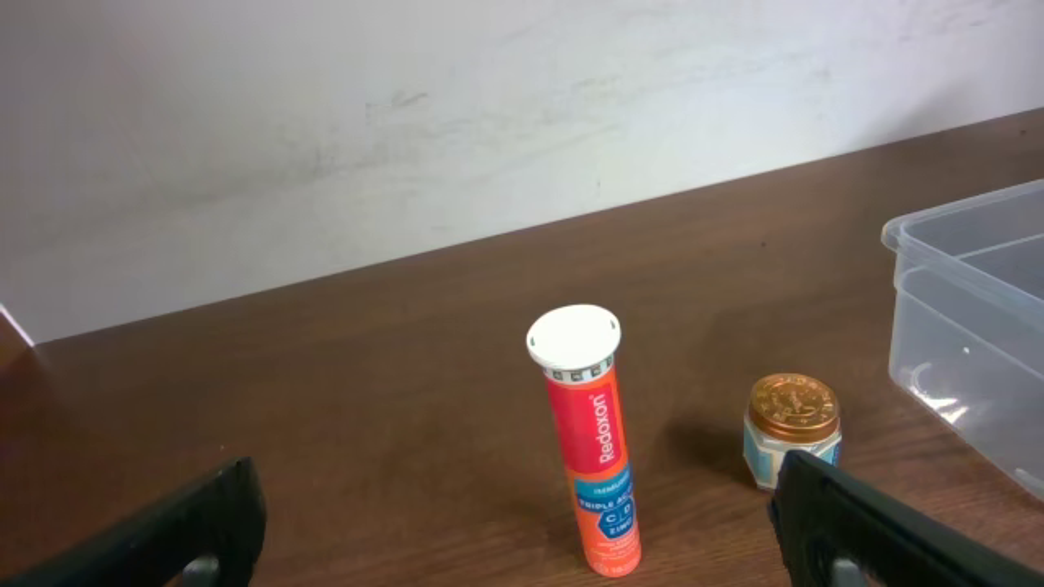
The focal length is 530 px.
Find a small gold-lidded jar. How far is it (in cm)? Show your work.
Pixel: (790, 428)
Endpoints: (743, 432), (840, 432)
Apparent size = 840 - 743 = 97 px
Actual size ≈ 4.3 cm
Depth = focal length * actual size / apparent size = 530 * 4.3 / 97 = 23.5 cm
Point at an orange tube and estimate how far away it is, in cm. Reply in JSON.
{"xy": [591, 441], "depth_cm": 19.5}
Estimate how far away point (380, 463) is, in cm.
34.4
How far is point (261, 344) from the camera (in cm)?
51.5
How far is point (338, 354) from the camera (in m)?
0.47
